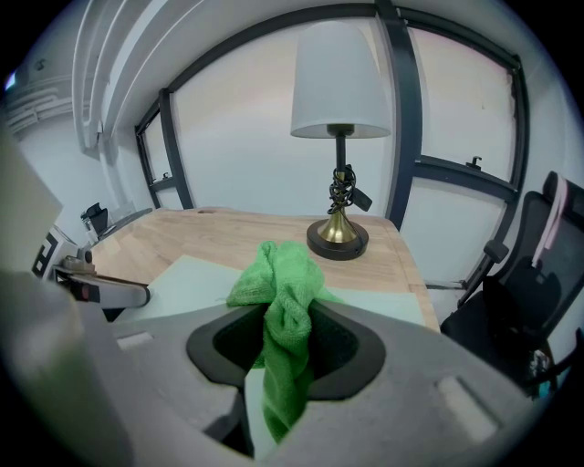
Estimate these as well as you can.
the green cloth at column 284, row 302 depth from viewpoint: 0.085 m
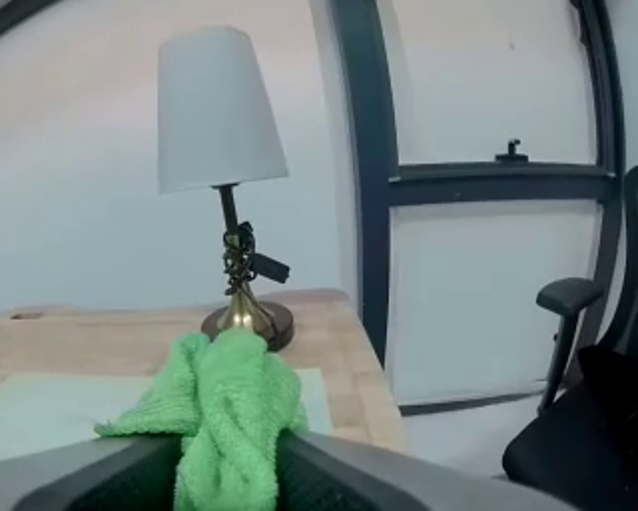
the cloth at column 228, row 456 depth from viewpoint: 0.076 m
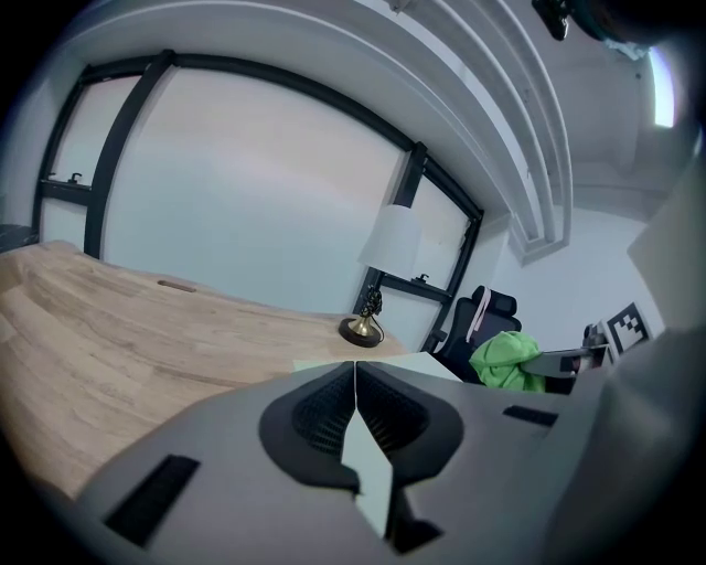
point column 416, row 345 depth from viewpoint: 1.486 m
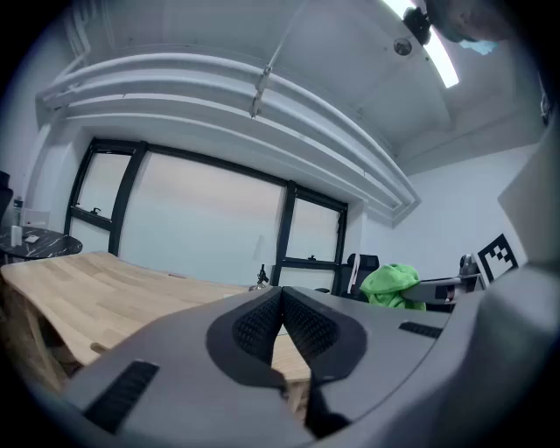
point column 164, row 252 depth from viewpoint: 0.965 m
